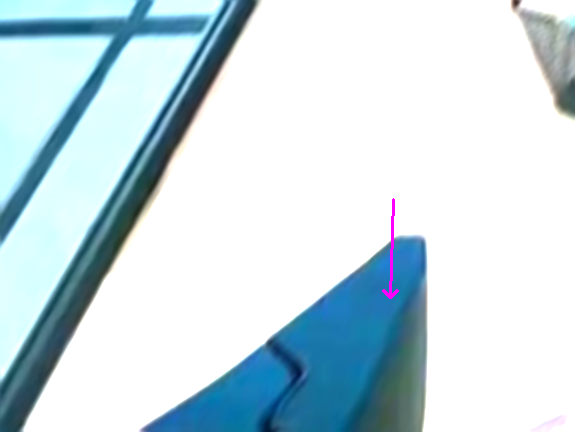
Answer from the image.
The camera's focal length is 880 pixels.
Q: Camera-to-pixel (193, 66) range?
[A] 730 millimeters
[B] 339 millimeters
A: [A] 730 millimeters
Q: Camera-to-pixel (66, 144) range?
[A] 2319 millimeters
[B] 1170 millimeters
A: [A] 2319 millimeters
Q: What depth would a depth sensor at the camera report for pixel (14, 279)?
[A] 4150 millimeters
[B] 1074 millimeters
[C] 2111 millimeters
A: [C] 2111 millimeters
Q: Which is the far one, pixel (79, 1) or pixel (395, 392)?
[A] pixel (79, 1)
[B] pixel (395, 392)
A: [A] pixel (79, 1)
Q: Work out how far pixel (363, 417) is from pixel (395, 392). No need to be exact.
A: 13 millimeters
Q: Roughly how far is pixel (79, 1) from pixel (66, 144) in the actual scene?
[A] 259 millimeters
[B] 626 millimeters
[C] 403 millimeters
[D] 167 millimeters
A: [B] 626 millimeters
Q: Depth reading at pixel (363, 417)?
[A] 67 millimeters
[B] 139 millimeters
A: [A] 67 millimeters
